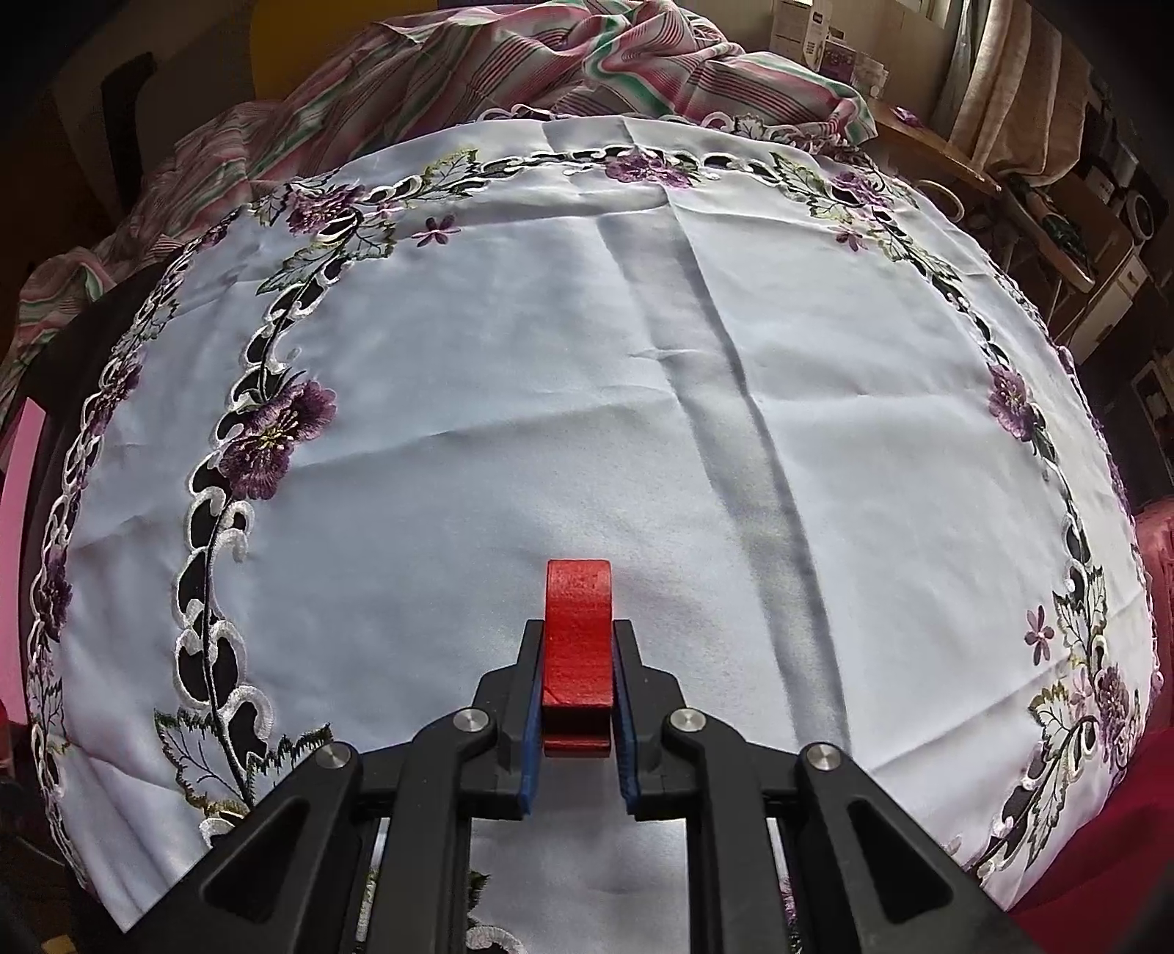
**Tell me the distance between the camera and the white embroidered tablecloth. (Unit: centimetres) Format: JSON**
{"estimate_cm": 15.0}

